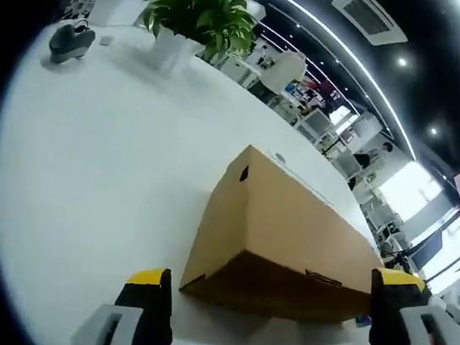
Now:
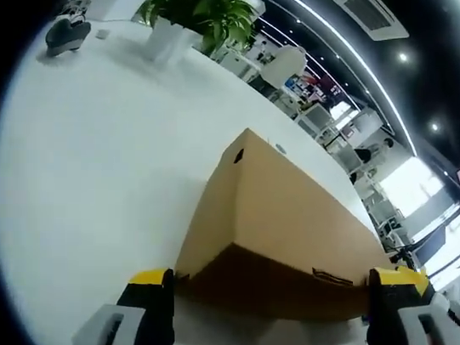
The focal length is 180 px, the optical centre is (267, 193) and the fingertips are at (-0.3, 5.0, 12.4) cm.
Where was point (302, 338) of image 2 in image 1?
[296, 337]
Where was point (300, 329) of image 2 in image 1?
[295, 328]
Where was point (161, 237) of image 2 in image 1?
[168, 242]
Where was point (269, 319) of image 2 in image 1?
[266, 318]
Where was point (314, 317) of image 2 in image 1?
[312, 317]
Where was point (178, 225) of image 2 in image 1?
[184, 231]
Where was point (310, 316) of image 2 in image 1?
[309, 316]
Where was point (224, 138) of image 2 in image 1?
[224, 149]
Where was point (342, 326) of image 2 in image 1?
[335, 327]
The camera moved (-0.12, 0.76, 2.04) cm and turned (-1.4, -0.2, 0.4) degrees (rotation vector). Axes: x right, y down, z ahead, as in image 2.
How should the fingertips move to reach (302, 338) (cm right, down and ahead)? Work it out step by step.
Same point in image 1: (296, 337)
Lens distortion: too large to triangulate
Depth by eye ≈ 16.1 cm
Right of the camera ≈ 4.1 cm
Down from the camera ≈ 17.5 cm
Offset = (right, down, depth) - fingertips = (4.1, 17.5, 16.1) - (-0.3, 5.0, 12.4) = (4.4, 12.5, 3.7) cm
If I closed now, would that point be between the fingertips? no
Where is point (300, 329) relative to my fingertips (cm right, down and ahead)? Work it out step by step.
Same point in image 1: (295, 328)
Lens distortion: too large to triangulate
Depth by eye ≈ 16.9 cm
Right of the camera ≈ 3.9 cm
Down from the camera ≈ 16.5 cm
Offset = (right, down, depth) - fingertips = (3.9, 16.5, 16.9) - (-0.3, 5.0, 12.4) = (4.2, 11.5, 4.5) cm
If I closed now, would that point be between the fingertips? no
